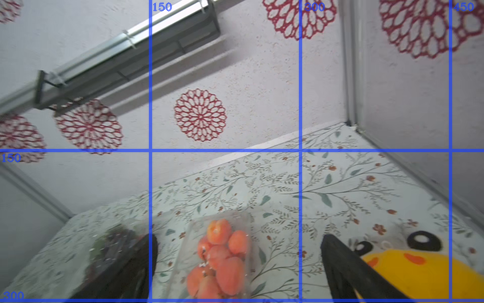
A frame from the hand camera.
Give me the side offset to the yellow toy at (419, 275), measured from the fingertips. 170mm to the right.
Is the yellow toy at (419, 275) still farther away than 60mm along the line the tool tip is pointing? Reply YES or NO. NO.
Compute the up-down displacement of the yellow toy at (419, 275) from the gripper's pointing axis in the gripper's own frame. 85mm down.
